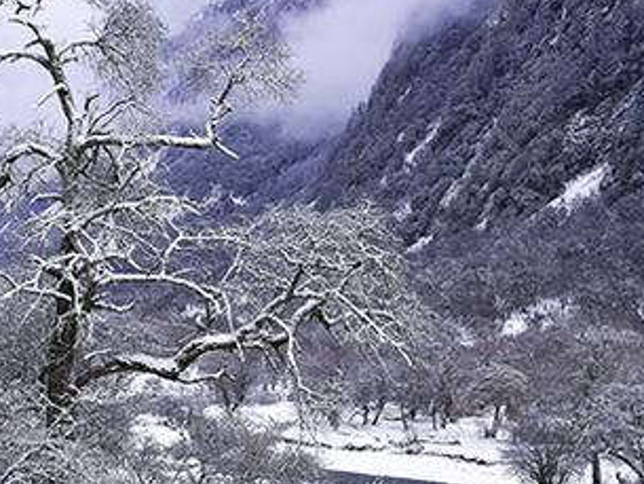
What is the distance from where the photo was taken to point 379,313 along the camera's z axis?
1267 cm

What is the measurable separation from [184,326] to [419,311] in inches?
203

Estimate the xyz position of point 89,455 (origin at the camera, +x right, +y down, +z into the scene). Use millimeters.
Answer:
(-2684, 2462, 11768)

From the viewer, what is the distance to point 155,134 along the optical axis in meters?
13.5

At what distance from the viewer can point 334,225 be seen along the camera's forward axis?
1236 cm

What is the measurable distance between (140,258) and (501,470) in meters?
56.5

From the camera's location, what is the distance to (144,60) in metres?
13.7

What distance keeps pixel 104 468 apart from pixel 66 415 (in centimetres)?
77

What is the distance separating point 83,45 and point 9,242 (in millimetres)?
2695

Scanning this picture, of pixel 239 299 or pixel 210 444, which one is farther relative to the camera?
pixel 210 444

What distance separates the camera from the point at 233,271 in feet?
43.2

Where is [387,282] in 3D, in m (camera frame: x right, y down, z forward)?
(0.81, 0.51, 13.05)

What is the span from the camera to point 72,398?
1271 cm

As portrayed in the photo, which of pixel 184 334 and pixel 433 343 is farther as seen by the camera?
pixel 184 334

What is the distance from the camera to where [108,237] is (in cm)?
1211

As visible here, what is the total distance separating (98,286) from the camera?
1310 cm

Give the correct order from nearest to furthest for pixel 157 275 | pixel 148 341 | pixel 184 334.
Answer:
pixel 157 275 < pixel 148 341 < pixel 184 334

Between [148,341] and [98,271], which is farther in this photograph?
[148,341]

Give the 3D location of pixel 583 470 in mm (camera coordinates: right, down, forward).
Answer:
(14617, 12764, 58141)

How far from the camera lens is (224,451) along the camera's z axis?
23354 mm

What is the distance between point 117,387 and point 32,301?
2578mm

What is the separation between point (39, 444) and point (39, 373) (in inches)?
108

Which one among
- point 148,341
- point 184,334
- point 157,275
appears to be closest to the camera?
point 157,275
